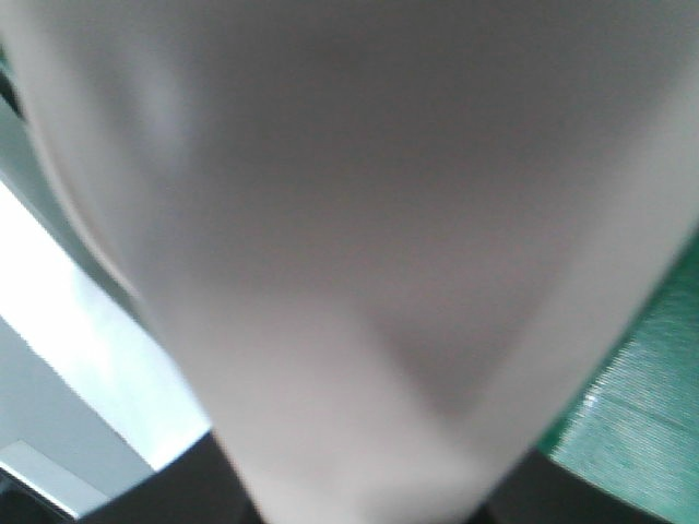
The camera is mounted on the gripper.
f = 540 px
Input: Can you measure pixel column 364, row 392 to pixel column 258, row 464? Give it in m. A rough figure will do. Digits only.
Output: 0.03
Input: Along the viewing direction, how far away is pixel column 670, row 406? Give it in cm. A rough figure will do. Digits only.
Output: 20
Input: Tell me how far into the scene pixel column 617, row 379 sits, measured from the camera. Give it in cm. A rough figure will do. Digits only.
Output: 21
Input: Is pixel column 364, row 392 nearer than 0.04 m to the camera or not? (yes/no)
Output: No
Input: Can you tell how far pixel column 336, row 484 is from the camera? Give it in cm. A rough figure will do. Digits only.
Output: 7
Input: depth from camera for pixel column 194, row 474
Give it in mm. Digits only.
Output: 74
